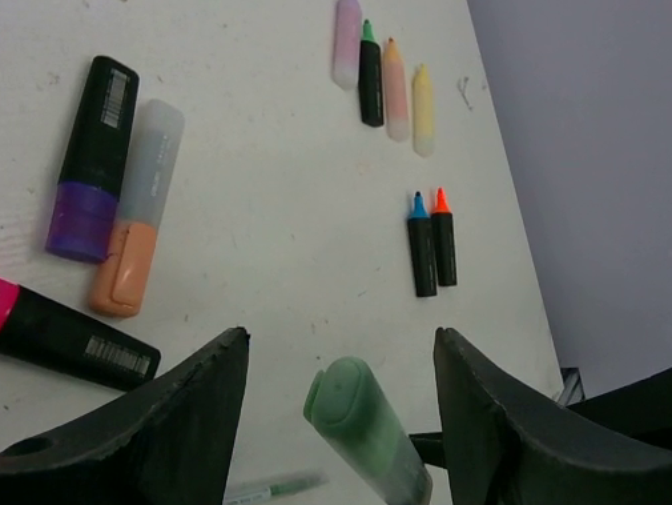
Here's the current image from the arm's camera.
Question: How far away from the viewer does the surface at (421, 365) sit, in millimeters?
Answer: roughly 464mm

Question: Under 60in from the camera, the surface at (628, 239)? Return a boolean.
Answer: true

